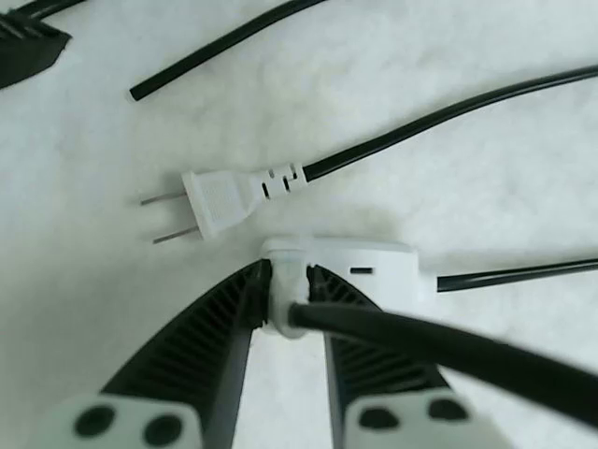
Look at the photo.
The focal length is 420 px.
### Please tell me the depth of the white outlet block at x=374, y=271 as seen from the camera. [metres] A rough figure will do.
0.15 metres

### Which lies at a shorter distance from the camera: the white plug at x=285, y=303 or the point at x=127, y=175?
the white plug at x=285, y=303

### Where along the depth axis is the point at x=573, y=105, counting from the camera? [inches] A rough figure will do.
6 inches

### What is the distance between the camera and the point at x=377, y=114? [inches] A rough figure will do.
6 inches

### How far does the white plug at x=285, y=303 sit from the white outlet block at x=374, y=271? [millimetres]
41 millimetres

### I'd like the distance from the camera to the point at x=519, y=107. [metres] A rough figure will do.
0.15 metres

